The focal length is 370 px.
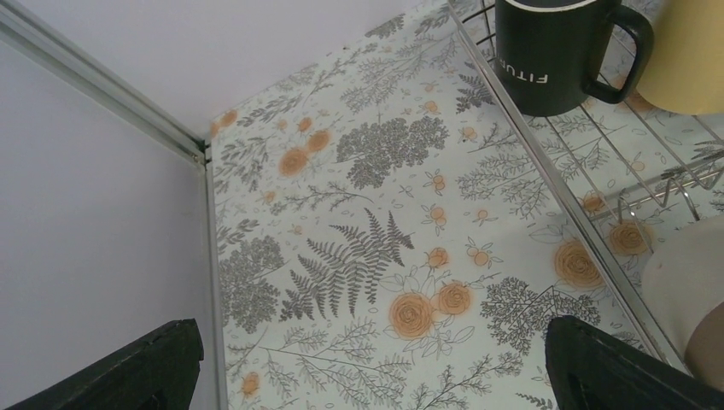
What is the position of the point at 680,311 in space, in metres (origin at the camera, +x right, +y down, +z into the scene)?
(0.152, 0.051, 0.176)

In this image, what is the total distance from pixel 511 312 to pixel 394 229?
13.0 cm

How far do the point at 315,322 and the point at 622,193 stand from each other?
0.295 metres

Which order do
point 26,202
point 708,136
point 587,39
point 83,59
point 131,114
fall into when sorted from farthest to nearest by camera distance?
1. point 131,114
2. point 83,59
3. point 26,202
4. point 708,136
5. point 587,39

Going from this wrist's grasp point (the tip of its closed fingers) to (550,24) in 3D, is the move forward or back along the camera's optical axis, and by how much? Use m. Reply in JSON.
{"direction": "forward", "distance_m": 0.147}

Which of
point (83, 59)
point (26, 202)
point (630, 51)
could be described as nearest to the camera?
point (26, 202)

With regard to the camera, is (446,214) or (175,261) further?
(175,261)

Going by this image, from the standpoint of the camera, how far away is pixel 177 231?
0.483 m

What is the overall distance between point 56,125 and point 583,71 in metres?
0.505

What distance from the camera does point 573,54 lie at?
0.862 ft

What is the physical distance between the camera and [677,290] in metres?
0.183

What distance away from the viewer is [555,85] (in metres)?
0.291

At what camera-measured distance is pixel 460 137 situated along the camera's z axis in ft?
1.260

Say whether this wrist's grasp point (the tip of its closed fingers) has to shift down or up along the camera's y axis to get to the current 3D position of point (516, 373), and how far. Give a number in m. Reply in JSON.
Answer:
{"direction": "down", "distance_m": 0.095}

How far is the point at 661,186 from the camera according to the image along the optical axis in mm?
294

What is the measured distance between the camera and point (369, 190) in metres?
0.400

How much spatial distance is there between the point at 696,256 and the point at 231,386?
15.07 inches

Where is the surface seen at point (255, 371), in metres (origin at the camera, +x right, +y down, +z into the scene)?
(-0.106, 0.165, 0.363)

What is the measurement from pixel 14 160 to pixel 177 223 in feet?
0.611

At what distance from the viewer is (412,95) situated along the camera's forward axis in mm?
432

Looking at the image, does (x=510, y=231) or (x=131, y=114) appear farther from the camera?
(x=131, y=114)

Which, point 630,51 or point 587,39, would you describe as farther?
point 630,51

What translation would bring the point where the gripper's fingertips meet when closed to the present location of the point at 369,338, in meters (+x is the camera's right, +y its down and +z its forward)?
(0.003, 0.087, 0.239)

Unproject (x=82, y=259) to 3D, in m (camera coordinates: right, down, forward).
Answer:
(-0.270, 0.053, 0.351)

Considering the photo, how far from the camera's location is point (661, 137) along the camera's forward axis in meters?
0.309

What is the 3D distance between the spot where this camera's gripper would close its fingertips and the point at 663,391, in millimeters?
59

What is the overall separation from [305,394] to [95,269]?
0.781 feet
